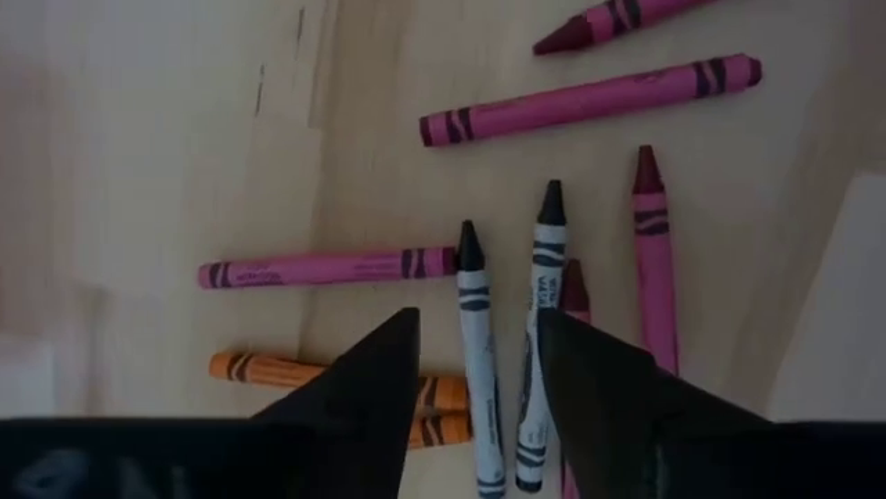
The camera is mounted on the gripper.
- How should I move, left or right, to get my gripper in line with the thin magenta crayon at (651, 198)?
- right
